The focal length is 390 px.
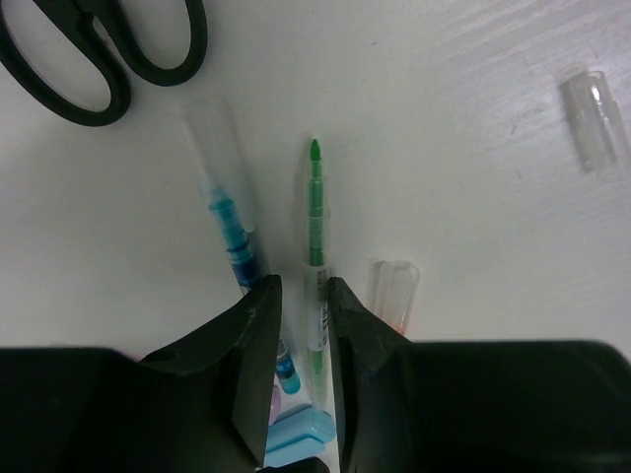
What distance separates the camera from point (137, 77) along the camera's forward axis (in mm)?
110

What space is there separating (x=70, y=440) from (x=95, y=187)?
12.2 cm

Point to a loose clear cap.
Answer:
(595, 118)

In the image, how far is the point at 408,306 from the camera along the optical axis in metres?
0.159

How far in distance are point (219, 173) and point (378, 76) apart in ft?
0.192

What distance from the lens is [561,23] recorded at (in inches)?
3.80

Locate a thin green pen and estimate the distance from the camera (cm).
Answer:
(315, 223), 13.4 cm

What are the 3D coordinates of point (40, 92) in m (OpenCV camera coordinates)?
(-0.081, -0.044, 0.111)

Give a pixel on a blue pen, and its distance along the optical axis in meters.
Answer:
[232, 232], 0.134 meters

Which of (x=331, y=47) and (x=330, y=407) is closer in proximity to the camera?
(x=331, y=47)

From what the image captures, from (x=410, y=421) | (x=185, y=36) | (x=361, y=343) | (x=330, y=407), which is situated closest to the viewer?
(x=410, y=421)

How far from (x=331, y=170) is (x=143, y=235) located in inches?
2.98

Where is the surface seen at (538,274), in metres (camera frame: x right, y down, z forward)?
(0.084, 0.012, 0.145)

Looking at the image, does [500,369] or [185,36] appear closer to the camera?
[500,369]

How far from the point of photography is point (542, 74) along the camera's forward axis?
104 millimetres

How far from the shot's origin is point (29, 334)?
0.185m

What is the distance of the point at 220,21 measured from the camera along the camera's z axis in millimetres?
101

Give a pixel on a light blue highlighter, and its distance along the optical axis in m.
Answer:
[297,434], 0.204 m

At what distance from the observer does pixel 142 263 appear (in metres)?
0.153

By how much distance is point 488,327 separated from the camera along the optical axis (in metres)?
0.164
